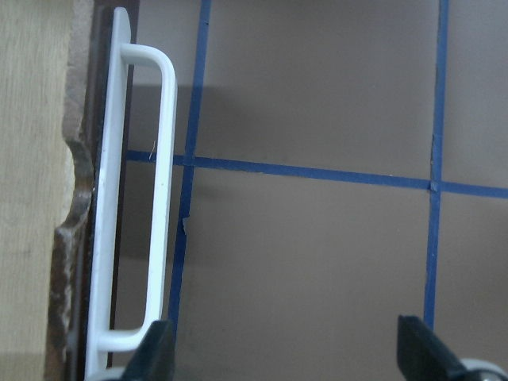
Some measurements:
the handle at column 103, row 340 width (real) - 0.037 m
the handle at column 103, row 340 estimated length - 0.166 m
